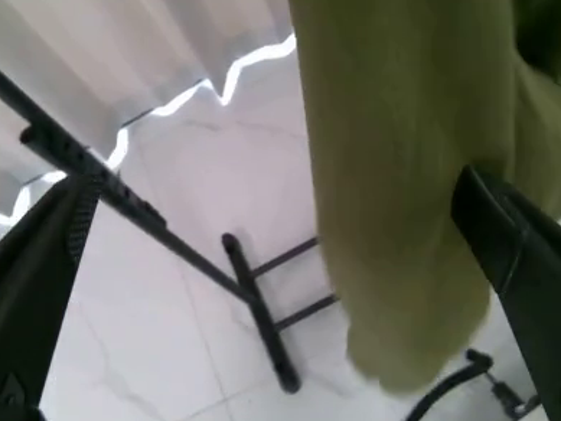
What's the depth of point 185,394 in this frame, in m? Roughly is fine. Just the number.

1.1

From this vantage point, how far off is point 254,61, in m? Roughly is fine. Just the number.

1.4

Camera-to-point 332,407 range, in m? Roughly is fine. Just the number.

1.0

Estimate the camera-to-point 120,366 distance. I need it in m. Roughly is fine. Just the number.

1.1

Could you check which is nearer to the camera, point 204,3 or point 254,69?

point 204,3

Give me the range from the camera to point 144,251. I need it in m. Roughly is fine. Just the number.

1.3

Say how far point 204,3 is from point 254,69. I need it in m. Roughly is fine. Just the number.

0.3

